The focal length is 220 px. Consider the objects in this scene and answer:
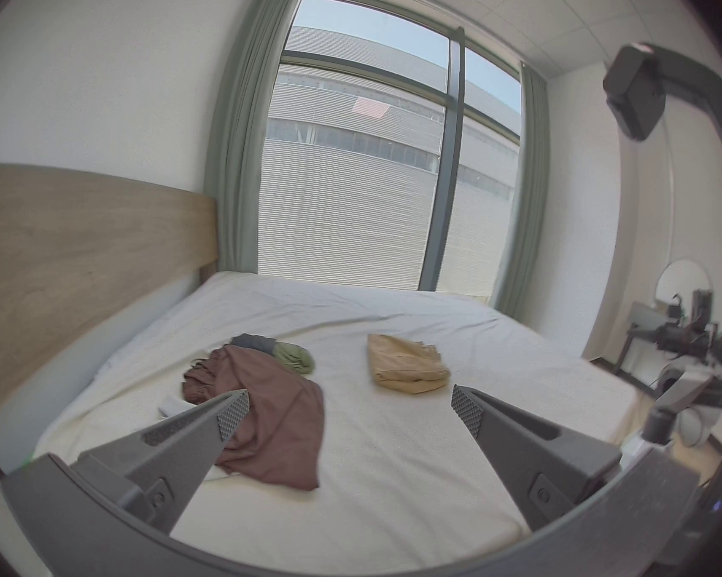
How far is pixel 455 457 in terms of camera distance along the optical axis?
0.371m

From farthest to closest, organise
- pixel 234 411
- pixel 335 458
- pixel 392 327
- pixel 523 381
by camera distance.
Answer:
pixel 392 327, pixel 523 381, pixel 335 458, pixel 234 411

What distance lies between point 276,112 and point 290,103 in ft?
0.393

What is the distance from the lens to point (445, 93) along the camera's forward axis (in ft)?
4.667

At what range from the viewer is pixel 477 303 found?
5.359 ft

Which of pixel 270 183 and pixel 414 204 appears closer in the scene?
pixel 270 183

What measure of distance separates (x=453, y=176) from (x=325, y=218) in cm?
105.5

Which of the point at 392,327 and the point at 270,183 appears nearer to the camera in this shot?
the point at 392,327

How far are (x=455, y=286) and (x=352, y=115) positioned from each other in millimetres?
1600

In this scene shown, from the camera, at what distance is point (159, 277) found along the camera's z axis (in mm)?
630

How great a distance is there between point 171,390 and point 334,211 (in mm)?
1389

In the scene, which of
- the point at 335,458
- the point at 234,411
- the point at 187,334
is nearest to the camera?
the point at 234,411

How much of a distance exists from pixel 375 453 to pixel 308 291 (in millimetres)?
972

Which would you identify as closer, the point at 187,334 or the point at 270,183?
the point at 187,334

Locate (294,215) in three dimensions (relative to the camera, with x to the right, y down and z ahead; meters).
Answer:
(-0.452, -0.502, 1.413)

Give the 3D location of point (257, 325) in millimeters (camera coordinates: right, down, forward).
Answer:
(-375, 136, 739)

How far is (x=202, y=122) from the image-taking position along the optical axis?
0.837 metres

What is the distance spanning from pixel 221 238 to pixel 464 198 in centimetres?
183.3

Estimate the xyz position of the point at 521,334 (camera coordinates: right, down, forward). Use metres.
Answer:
(0.917, 0.266, 1.089)

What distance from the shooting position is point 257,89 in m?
0.944

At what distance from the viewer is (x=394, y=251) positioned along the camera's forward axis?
1715 millimetres

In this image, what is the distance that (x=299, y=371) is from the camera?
0.560 metres

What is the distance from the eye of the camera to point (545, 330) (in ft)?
5.534
